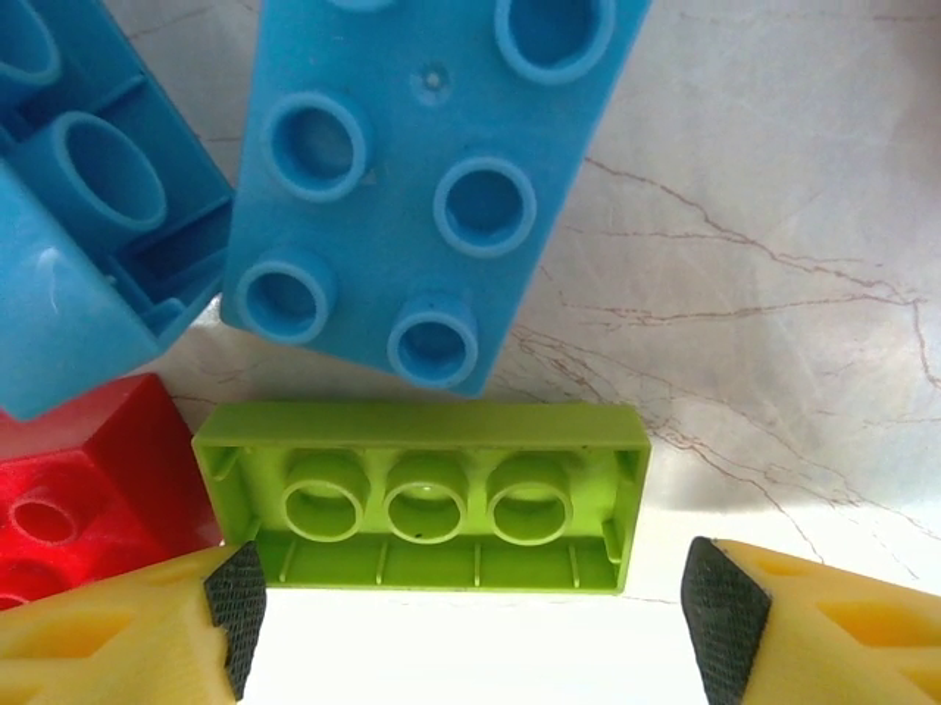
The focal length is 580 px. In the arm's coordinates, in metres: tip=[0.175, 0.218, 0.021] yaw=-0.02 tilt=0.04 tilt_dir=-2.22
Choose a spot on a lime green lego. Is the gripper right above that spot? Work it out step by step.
Lime green lego: at (428, 501)
Where the gripper would land: (473, 553)
Offset right in the picture ≈ -0.007 m
Offset up in the picture ≈ 0.009 m
Picture right, in the arm's axes = (cos(yaw), sin(yaw)) = (cos(-0.02), sin(-0.02)) = (1.000, -0.020)
Picture up, in the arm's axes = (-sin(yaw), cos(yaw)) = (0.020, 1.000)
Move = offset right × picture right + offset up × picture up = -0.007 × (1.000, -0.020) + 0.009 × (0.020, 1.000) = (-0.007, 0.009) m
Target = tip + move = (0.175, 0.218) + (-0.007, 0.009) = (0.168, 0.227) m
Distance to move = √((-0.007)² + 0.009²) = 0.011 m
Lined up (within 0.02 m)? 0.011 < 0.02, so yes
